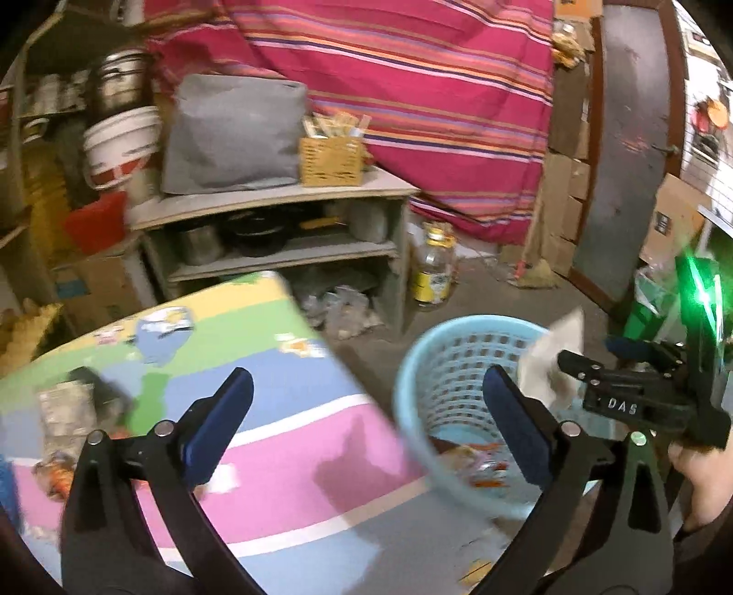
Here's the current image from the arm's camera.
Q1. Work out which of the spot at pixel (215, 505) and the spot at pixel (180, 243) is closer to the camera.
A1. The spot at pixel (215, 505).

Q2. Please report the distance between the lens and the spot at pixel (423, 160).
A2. 1.038 metres.

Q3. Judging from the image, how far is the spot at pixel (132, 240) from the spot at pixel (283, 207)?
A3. 0.468 metres.

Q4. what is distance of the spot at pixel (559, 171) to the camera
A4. 1.232 metres.

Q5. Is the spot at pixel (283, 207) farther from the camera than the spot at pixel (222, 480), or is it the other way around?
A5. The spot at pixel (283, 207).

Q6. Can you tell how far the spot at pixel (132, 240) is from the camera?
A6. 0.541 metres.

